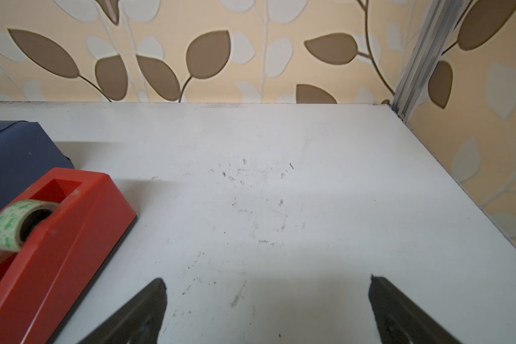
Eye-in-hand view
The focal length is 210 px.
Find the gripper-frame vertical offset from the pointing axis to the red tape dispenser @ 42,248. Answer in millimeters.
down: 23

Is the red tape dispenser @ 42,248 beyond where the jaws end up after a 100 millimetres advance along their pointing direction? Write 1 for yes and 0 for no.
0

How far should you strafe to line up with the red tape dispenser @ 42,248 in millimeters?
left: 162

